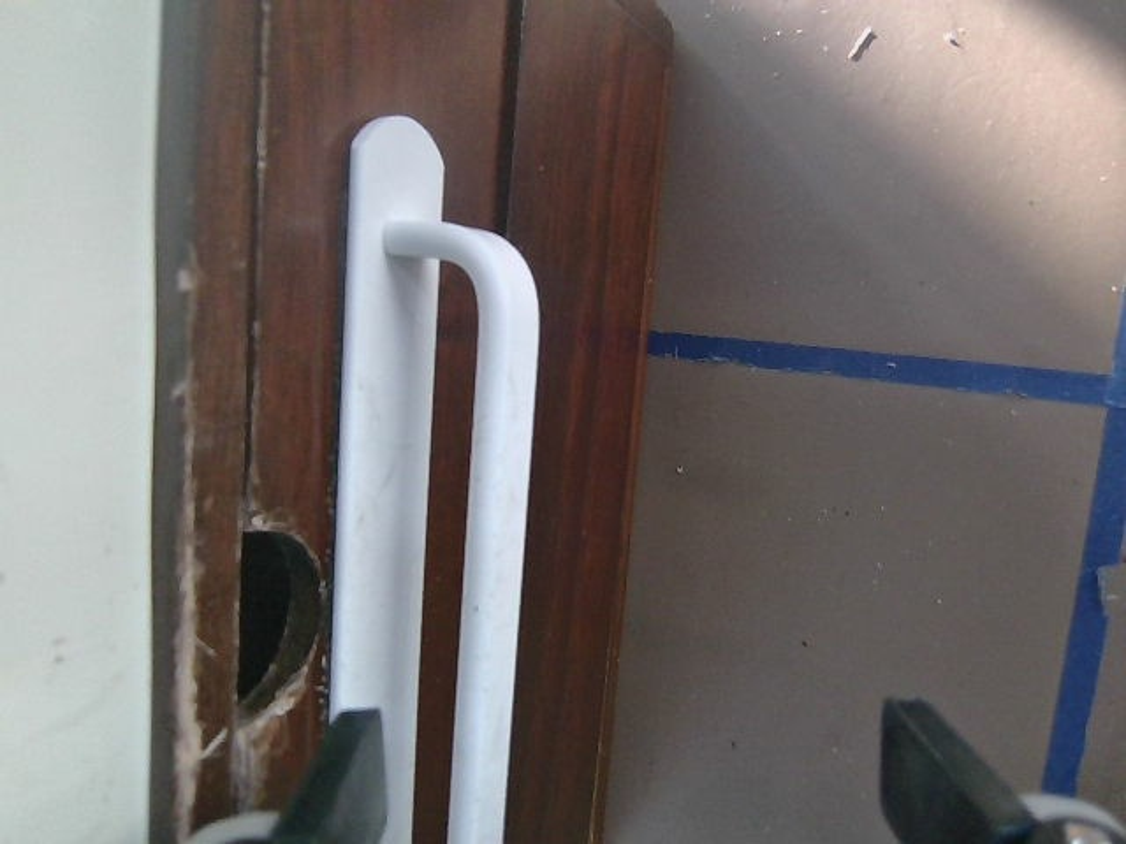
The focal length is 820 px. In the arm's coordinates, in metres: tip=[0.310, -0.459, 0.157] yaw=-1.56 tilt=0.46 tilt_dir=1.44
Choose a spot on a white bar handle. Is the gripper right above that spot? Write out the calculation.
White bar handle: pixel (396, 232)
Where the gripper would land: (791, 562)
Error right in the picture ≈ -0.043 m
Error up in the picture ≈ 0.096 m
Picture right, in the arm's axes = (cos(yaw), sin(yaw)) = (cos(-1.56), sin(-1.56)) = (0.011, -1.000)
Picture up, in the arm's axes = (-sin(yaw), cos(yaw)) = (1.000, 0.011)
Move = error right × picture right + error up × picture up = -0.043 × (0.011, -1.000) + 0.096 × (1.000, 0.011) = (0.096, 0.044) m
New position = tip + move = (0.310, -0.459) + (0.096, 0.044) = (0.406, -0.415) m
Length of the move = √(0.096² + 0.044²) = 0.106 m
Lined up (within 0.02 m)? 0.106 ≥ 0.02, so no
